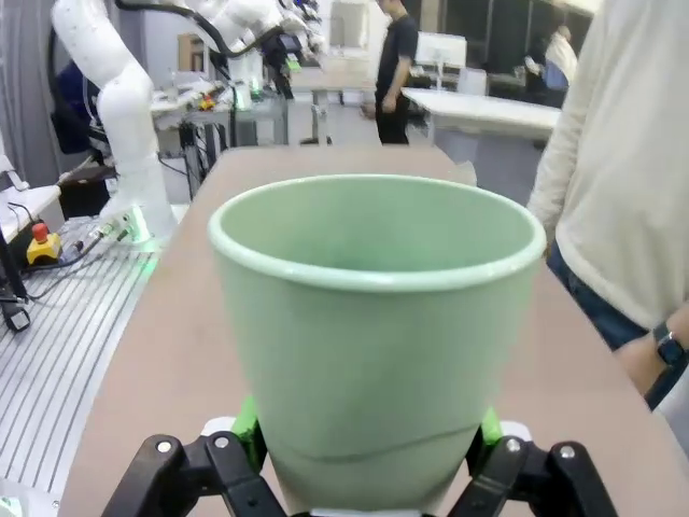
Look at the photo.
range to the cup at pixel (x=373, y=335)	6 centimeters
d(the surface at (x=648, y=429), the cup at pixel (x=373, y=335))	35 centimeters
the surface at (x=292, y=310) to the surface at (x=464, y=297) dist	3 centimeters
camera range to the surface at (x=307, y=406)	8 centimeters
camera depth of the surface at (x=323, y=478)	9 centimeters
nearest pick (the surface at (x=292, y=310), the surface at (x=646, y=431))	the surface at (x=292, y=310)
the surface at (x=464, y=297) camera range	6 centimeters
